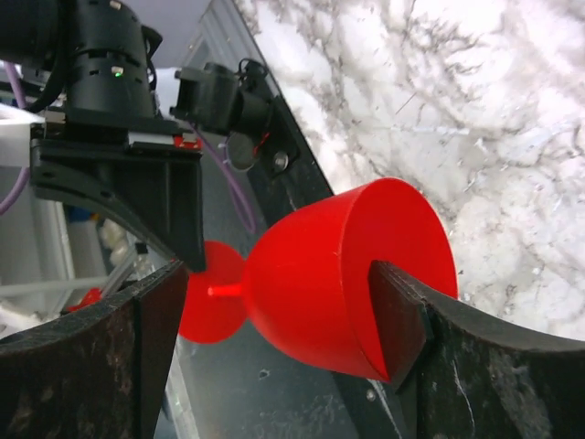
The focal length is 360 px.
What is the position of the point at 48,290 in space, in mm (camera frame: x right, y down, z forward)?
(-1212, 341, 1758)

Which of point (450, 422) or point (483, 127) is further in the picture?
point (483, 127)

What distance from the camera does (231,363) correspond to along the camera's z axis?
0.625 metres

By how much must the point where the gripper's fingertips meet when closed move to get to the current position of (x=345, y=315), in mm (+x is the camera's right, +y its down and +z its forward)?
(25, 15, -24)

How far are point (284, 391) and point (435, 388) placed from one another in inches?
19.99

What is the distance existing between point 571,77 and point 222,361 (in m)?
0.623

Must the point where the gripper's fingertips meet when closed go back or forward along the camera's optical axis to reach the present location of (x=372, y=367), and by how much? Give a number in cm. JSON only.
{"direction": "back", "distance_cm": 2.3}

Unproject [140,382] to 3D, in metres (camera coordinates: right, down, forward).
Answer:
(-0.042, 0.044, 0.098)

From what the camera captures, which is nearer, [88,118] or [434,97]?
[88,118]

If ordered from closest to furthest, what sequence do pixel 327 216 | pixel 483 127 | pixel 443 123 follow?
pixel 327 216, pixel 483 127, pixel 443 123

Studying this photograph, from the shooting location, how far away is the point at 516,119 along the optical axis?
33.6 cm

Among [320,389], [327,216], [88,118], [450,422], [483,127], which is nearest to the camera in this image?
[450,422]

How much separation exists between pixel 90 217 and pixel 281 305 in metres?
2.674

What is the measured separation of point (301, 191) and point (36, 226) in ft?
7.161

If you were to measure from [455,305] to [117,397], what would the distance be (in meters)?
0.086

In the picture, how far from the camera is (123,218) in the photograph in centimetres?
23.9

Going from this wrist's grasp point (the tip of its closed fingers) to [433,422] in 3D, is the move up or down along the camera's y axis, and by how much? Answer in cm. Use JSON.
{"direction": "down", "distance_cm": 2.9}

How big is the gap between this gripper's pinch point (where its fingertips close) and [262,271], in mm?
23

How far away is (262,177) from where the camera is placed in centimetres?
57.1

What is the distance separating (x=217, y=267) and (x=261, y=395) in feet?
1.283

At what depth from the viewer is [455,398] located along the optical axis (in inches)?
2.84

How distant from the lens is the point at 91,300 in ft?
3.135

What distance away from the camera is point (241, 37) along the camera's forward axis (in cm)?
61.3

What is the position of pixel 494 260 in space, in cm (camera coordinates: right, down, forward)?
(19.5, 3.8, 34.8)

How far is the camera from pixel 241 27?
613 mm

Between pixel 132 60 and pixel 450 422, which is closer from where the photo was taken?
pixel 450 422

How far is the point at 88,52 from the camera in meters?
0.240
